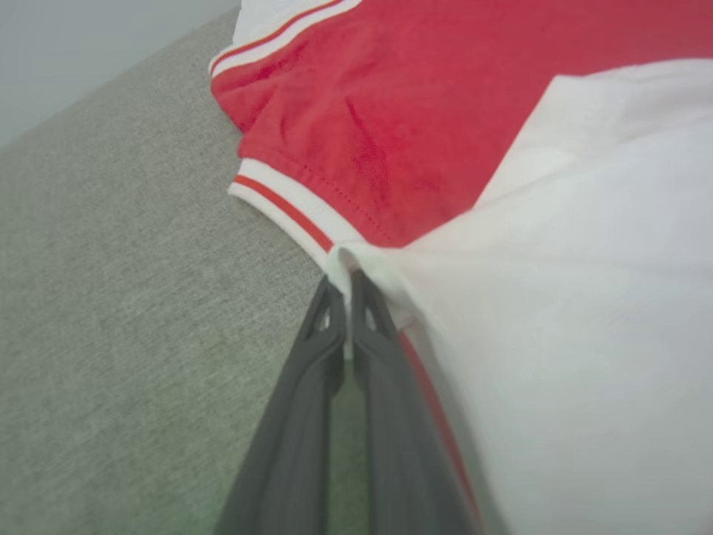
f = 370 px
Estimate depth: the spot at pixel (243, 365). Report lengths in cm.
11.1 cm

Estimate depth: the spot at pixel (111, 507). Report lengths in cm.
10.3 cm

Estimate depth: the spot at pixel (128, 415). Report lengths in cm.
11.4 cm

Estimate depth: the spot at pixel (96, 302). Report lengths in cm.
13.8 cm

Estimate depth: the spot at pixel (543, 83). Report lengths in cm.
13.0 cm

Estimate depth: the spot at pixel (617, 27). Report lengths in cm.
13.2 cm

